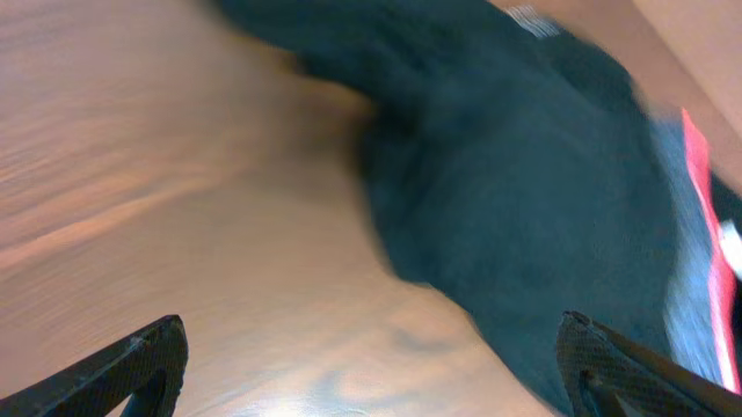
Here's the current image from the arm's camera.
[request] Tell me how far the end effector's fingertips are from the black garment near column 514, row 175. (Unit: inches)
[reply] around 11.0 inches
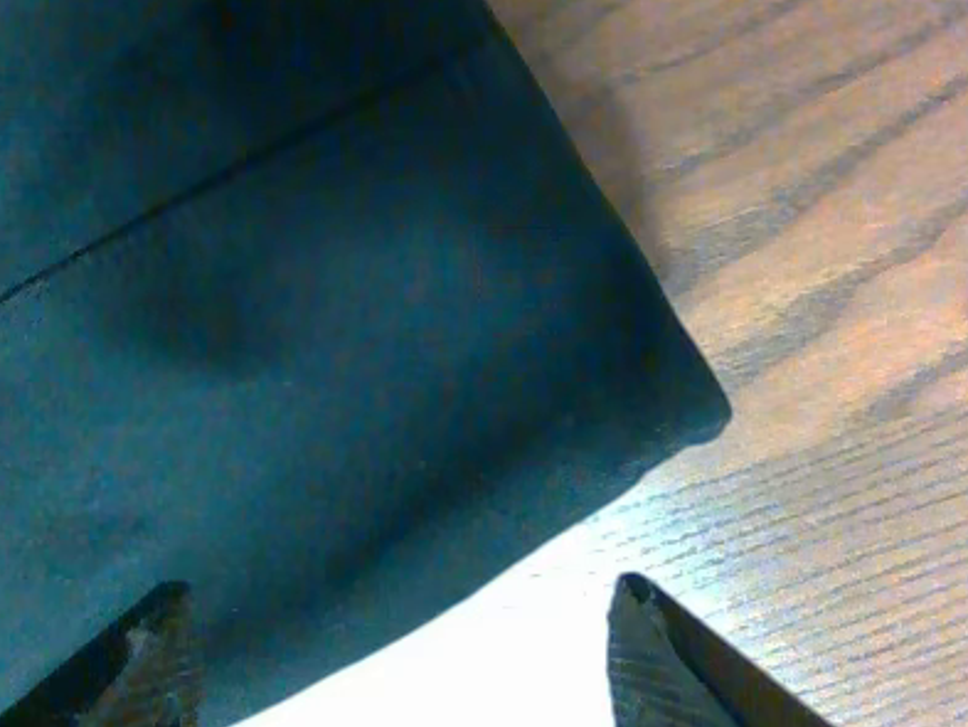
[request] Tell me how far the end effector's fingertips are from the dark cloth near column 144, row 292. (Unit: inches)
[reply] around 2.9 inches
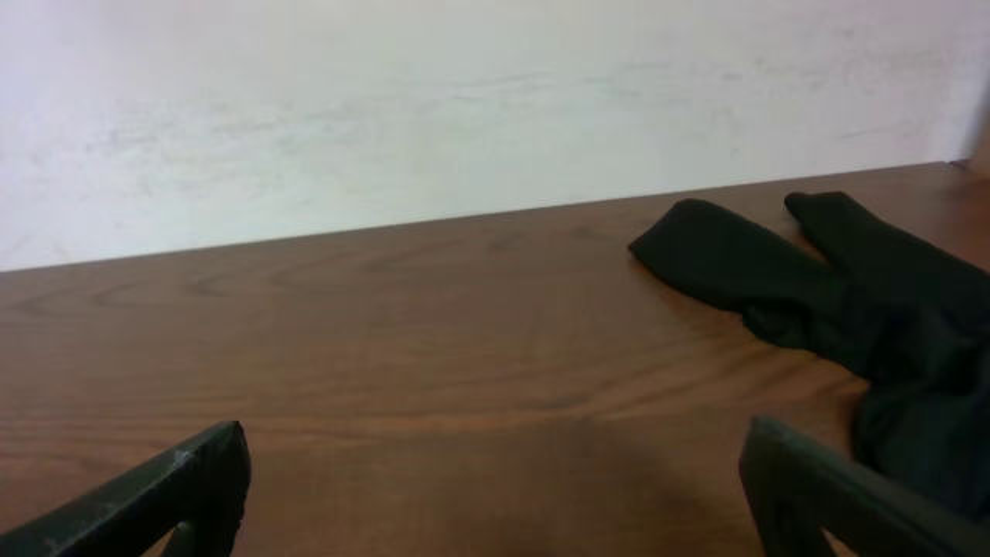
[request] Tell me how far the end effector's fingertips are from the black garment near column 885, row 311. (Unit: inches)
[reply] around 13.4 inches
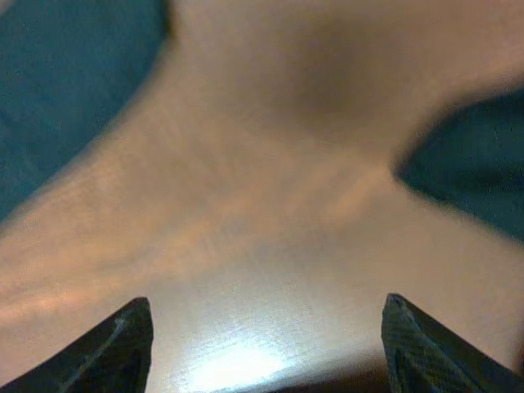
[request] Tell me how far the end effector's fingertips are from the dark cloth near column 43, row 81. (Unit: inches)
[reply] around 10.6 inches
